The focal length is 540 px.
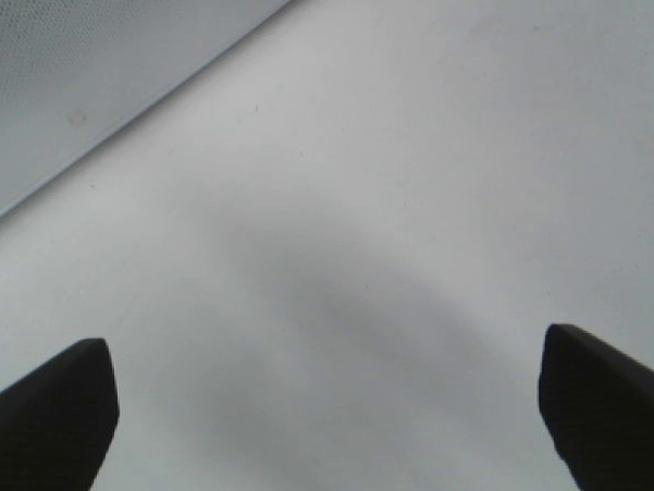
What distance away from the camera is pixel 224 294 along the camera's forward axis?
10.98 inches

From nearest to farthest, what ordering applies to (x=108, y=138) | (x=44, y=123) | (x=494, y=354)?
1. (x=44, y=123)
2. (x=494, y=354)
3. (x=108, y=138)

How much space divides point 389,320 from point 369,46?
0.171 metres

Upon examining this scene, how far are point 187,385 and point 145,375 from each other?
0.022 metres

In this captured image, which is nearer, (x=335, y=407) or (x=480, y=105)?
(x=335, y=407)

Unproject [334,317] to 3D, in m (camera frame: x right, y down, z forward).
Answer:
(0.004, 0.036, 0.274)

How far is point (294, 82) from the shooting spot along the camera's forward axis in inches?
12.72

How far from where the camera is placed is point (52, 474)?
9.6 centimetres

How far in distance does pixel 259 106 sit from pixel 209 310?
125 millimetres

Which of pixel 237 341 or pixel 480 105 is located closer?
pixel 237 341

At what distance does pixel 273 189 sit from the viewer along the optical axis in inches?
11.75

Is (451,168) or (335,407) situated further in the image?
(451,168)

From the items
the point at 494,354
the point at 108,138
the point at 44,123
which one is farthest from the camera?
the point at 108,138

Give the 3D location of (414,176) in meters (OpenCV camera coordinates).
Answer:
(0.049, -0.038, 0.300)

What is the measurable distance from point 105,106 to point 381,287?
6.56 inches

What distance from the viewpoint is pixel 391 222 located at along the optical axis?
0.291 meters

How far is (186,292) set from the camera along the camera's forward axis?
11.01 inches

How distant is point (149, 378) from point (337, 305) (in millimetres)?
99

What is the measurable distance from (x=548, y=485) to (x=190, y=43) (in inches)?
10.85

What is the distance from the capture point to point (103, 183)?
30.1 centimetres

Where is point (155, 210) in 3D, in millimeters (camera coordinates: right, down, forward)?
(-95, -19, 296)

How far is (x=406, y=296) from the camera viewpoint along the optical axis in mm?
277

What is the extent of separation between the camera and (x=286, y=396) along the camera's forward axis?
261 millimetres
